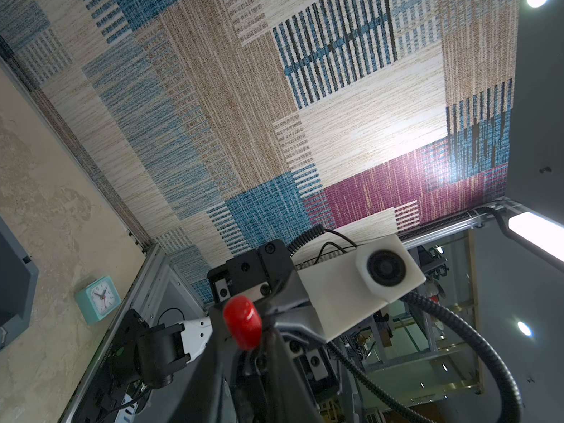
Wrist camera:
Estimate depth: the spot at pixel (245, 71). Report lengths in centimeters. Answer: Roughly 48.8 centimeters.
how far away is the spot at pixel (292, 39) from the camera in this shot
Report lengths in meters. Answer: Roughly 0.474 meters.
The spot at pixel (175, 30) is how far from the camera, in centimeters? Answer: Roughly 43.7 centimeters.
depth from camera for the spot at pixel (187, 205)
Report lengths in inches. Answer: Roughly 24.2 inches.
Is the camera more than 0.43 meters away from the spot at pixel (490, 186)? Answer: Yes.
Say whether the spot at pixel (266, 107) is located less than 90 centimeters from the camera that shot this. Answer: Yes.
